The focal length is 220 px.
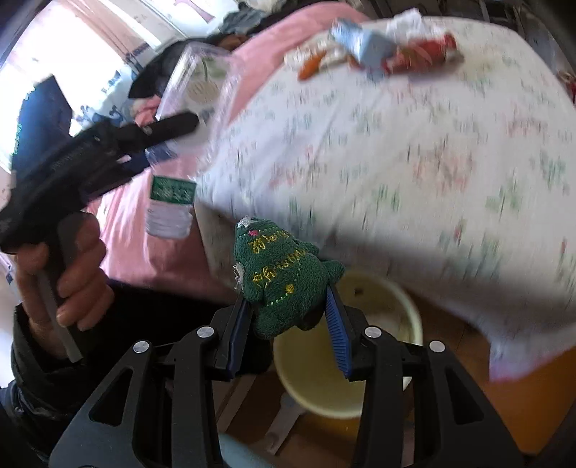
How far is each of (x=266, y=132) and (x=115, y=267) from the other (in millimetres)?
327

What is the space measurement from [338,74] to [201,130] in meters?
0.221

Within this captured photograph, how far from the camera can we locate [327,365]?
0.417 m

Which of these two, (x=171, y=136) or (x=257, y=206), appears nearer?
(x=171, y=136)

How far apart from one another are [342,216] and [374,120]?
0.102 metres

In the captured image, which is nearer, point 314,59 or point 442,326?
point 314,59

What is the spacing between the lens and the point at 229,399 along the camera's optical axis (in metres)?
0.498

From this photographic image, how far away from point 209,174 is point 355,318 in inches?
10.12

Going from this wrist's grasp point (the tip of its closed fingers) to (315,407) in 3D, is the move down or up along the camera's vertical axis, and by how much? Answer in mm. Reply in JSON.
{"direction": "down", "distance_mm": 196}

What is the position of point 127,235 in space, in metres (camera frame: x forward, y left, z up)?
(0.307, 0.271, -0.003)

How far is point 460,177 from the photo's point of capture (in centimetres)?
10.6

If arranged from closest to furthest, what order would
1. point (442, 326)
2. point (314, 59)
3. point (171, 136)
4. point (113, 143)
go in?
point (113, 143), point (171, 136), point (314, 59), point (442, 326)

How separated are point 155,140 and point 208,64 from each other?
0.240ft

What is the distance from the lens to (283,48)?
372 millimetres

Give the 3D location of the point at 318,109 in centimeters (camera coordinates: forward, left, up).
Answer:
(22.1, -3.6, 14.1)

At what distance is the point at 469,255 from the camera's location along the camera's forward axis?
0.299 feet

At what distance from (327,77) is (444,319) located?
52.3 centimetres

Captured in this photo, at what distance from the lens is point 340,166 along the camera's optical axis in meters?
0.164

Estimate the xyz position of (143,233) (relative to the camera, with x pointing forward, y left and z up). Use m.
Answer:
(0.303, 0.229, 0.001)

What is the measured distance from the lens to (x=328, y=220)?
0.510ft

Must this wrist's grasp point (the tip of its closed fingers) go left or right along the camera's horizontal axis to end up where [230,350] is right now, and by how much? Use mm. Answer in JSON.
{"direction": "left", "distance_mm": 21}

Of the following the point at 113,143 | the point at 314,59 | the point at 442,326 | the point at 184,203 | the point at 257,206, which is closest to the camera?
the point at 113,143

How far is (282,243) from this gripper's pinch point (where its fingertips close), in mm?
35

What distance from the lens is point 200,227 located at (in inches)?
13.09

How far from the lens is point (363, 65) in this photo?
0.619ft

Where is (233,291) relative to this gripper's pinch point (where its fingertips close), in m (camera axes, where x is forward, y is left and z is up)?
(0.282, 0.104, -0.075)

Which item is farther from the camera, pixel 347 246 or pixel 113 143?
pixel 347 246
